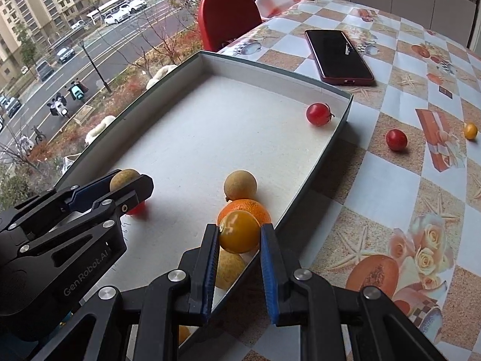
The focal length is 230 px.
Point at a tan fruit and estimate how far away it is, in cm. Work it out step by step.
Position in the image: (240, 183)
Edge pixels: (223, 186), (256, 183)
Apparent span = sqrt((256 - 223)^2 + (186 - 183)^2) = 33 px
Real span: about 2.4 cm
Depth = focal length * real span / apparent span = 230 * 2.4 / 33 = 16.7 cm
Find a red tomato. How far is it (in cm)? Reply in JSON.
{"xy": [319, 115], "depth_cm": 20.6}
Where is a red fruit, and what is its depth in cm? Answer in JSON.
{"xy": [395, 138], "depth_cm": 18.0}
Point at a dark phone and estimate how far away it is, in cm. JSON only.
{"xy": [341, 64], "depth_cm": 26.5}
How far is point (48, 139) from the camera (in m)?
1.316
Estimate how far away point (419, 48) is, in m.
0.290
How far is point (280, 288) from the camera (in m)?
0.071
